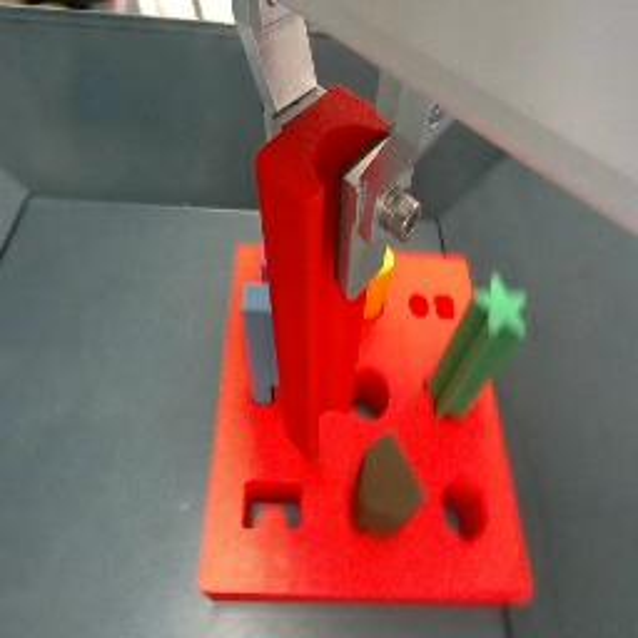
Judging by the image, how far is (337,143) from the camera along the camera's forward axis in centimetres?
13.7

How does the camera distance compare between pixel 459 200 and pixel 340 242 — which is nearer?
pixel 340 242

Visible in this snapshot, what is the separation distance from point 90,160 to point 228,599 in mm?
373

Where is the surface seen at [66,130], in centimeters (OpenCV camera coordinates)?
(-26.3, -15.1, 41.2)

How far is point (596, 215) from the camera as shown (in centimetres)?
33.6

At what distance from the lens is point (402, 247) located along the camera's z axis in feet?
1.51

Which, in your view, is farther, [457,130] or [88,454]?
[457,130]

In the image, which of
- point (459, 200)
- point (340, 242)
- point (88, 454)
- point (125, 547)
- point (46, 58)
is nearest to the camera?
point (340, 242)

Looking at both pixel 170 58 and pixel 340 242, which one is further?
pixel 170 58

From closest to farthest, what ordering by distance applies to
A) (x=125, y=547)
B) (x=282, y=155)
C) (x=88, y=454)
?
(x=282, y=155), (x=125, y=547), (x=88, y=454)

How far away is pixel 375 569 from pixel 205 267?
28.7 centimetres

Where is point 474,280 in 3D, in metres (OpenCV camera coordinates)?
(0.173, -0.031, 0.412)

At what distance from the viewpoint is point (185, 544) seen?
0.31 metres

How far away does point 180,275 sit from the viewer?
1.390ft

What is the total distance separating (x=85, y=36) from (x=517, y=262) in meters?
0.44

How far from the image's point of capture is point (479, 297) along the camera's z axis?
9.66 inches

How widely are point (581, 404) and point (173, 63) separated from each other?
427 mm

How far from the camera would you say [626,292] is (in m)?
0.30

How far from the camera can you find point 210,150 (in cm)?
42.7

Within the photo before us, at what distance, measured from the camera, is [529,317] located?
355 millimetres

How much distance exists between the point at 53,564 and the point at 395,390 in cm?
29.1

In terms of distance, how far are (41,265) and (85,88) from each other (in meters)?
0.15

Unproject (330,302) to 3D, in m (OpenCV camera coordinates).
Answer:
(0.009, -0.006, 0.181)
